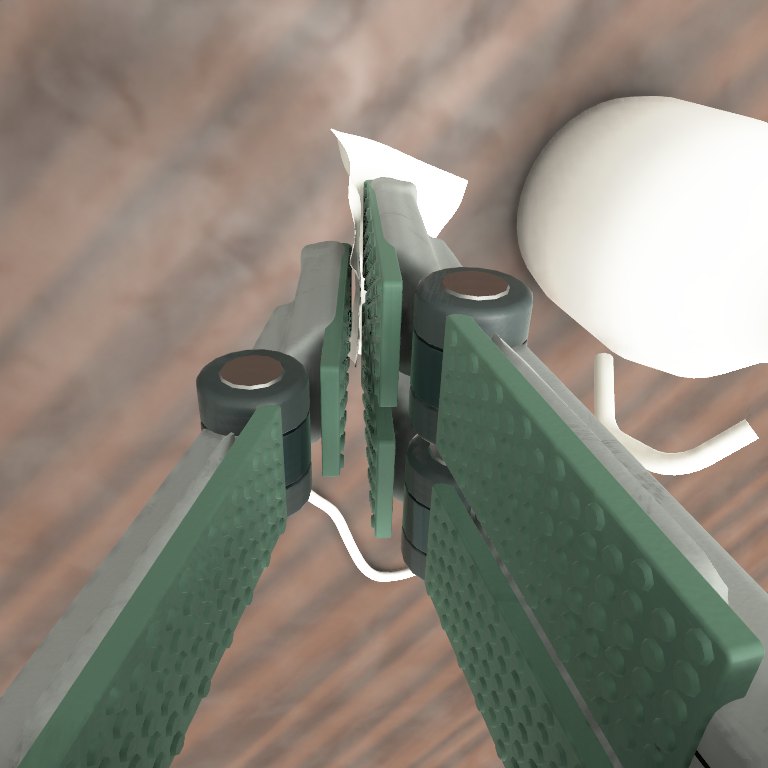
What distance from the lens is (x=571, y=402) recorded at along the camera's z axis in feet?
0.324

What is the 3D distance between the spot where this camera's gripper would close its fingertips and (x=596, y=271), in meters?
0.144

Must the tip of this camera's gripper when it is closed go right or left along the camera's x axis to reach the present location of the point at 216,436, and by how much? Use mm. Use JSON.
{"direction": "left", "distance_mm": 22}

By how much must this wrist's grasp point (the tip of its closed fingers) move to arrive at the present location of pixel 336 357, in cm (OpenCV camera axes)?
(-0.2, 1.1, -4.4)

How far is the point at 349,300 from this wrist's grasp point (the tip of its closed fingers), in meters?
0.009

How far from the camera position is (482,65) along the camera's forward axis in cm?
30.2

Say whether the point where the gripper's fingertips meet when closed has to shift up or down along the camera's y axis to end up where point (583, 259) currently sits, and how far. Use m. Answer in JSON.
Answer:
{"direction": "up", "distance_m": 0.035}

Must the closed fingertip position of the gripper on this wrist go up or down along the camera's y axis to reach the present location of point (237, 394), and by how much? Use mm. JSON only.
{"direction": "down", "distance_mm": 18}

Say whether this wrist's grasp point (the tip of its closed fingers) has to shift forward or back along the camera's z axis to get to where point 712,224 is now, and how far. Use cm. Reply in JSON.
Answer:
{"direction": "forward", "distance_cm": 7.4}

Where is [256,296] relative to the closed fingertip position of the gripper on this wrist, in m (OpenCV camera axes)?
(-0.053, -0.025, 0.152)

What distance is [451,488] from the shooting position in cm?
12.6

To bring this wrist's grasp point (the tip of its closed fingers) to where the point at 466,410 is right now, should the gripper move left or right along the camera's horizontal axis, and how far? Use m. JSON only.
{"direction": "right", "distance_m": 0.019}

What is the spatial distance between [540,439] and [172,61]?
0.249 m

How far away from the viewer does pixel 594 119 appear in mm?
309

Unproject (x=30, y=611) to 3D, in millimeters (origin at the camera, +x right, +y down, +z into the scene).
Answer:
(-194, 125, 382)

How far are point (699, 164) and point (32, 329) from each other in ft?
0.921

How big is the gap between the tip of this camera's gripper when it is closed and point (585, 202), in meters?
0.155

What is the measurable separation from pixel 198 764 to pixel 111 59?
45.4 cm

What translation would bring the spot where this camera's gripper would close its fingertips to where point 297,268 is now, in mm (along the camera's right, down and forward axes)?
(-34, -38, 150)

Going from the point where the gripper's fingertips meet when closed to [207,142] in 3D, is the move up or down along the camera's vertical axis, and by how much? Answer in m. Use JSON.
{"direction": "up", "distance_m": 0.084}
